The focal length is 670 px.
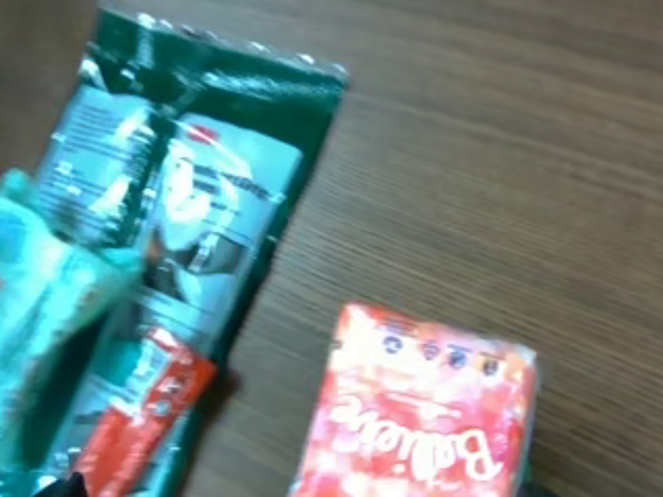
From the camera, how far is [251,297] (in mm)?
310

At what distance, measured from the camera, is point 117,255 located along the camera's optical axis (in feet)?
1.00

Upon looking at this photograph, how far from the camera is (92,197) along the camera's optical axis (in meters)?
0.33

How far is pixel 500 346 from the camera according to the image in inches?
6.81

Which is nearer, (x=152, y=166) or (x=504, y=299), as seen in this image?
(x=504, y=299)

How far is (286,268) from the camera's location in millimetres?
309

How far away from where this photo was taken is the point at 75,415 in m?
0.31

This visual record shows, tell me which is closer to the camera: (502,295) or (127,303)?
(502,295)

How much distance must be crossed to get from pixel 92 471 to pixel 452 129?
220 millimetres

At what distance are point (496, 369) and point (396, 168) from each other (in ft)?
0.50

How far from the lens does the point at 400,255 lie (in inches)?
11.74

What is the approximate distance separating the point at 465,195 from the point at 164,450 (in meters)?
0.17

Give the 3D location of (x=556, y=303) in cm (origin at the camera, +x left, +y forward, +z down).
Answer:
(-9.1, 27.9, 2.3)

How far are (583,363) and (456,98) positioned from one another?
0.416ft

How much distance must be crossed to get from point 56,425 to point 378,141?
0.20 metres

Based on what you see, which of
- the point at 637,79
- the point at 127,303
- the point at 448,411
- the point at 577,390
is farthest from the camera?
the point at 127,303

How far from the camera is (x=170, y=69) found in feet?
1.12

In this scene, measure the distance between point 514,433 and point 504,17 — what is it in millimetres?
208

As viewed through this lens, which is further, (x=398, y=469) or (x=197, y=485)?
(x=197, y=485)

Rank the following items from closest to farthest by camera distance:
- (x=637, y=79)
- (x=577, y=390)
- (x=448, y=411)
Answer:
(x=448, y=411) → (x=577, y=390) → (x=637, y=79)

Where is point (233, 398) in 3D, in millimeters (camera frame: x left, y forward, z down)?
(45, 303, 69)

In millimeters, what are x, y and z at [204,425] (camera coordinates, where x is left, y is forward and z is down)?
(59, 303, 81)

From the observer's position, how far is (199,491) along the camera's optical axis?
0.30m
